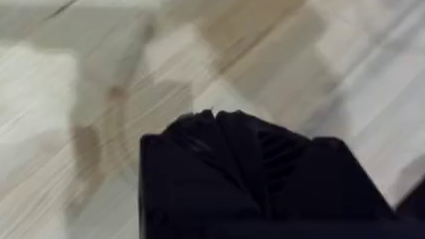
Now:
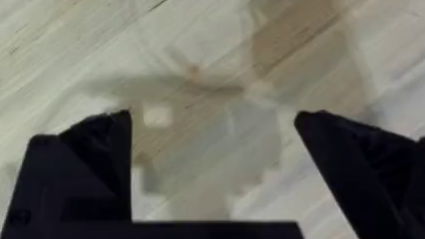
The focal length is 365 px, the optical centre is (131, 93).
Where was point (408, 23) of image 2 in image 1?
[341, 31]
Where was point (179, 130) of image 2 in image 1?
[99, 171]
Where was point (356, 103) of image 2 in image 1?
[290, 123]
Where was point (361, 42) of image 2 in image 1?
[297, 54]
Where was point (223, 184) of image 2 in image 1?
hidden
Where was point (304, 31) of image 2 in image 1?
[240, 42]
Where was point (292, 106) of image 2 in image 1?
hidden
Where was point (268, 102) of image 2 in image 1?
hidden
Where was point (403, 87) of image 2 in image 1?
[333, 102]
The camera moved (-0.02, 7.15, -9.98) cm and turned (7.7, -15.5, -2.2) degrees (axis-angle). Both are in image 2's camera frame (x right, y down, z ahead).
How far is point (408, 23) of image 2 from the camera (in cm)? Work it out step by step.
In image 1: (341, 31)
Lens distortion: small
Without the rotation = (341, 31) rotated by (-7.7, 15.5, 2.2) degrees = (499, 84)
Shift in x = 499 - 408 = 91 px
Pixels from centre = 499 - 131 = 368 px
Depth = (focal length * move right - pixels from centre * move ahead) / shift = (365 * (-0.02) - 368 * (-9.98)) / 91 = (-7.3 - (-3672.64)) / 91 = 3665.34 / 91 = 40.3 cm
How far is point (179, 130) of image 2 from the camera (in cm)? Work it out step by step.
In image 1: (99, 171)
Lens distortion: small
Without the rotation = (99, 171) rotated by (-7.7, 15.5, 2.2) degrees = (195, 226)
Shift in y = 226 - 130 = 96 px
Pixels from centre = 226 - 93 = 133 px
Depth = (focal length * move down - pixels from centre * move ahead) / shift = (365 * 7.15 - 133 * (-9.98)) / 96 = (2609.75 - (-1327.34)) / 96 = 3937.09 / 96 = 41.0 cm
